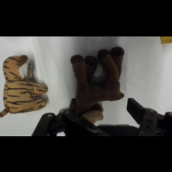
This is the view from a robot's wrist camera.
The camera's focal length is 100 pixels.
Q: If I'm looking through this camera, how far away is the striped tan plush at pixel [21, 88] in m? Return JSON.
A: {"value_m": 0.206}
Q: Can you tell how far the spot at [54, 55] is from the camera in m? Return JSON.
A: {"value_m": 0.239}
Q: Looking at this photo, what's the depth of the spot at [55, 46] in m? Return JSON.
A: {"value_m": 0.233}
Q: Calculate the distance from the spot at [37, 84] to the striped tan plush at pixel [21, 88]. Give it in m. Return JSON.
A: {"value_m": 0.038}
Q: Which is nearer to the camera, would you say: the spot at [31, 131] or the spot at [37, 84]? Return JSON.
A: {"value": "spot at [37, 84]"}
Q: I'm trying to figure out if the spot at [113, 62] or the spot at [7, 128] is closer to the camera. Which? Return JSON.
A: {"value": "spot at [113, 62]"}
